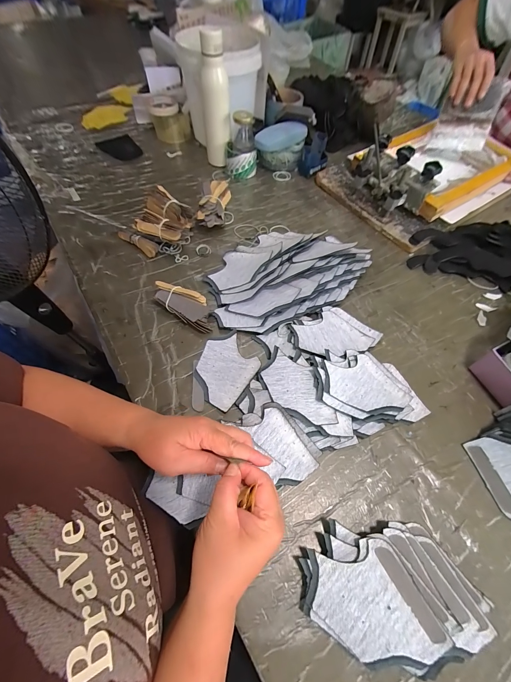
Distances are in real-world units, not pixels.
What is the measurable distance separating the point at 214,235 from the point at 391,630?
69.9 centimetres

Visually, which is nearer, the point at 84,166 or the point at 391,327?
the point at 391,327

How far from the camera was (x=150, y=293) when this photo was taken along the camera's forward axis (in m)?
0.526

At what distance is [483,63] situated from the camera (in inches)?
25.22

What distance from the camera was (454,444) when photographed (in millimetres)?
382

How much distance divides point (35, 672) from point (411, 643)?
1.054ft

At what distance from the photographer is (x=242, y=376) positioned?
0.430 meters

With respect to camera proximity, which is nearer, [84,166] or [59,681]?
[59,681]

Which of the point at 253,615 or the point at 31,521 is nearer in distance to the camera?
the point at 31,521

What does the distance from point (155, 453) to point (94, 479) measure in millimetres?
54

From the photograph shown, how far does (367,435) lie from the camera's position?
38.2 cm

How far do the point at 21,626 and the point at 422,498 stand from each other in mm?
419

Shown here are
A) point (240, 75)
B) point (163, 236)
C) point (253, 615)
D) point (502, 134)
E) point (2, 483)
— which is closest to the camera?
point (2, 483)

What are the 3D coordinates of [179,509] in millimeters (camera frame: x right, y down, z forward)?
(-96, 215, 321)

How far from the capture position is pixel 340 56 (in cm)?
174.8

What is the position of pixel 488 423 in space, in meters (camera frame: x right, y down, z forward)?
(0.365, 0.131, 0.400)

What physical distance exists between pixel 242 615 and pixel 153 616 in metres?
0.126

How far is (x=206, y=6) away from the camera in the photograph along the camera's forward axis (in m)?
0.823

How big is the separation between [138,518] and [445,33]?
1.246 meters

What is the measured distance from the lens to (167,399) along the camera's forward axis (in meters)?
0.410

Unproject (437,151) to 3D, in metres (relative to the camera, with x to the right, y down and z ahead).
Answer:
(0.501, -0.511, 0.765)

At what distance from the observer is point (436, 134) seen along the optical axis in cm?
73.5

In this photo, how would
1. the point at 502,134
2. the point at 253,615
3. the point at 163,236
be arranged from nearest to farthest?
1. the point at 253,615
2. the point at 163,236
3. the point at 502,134
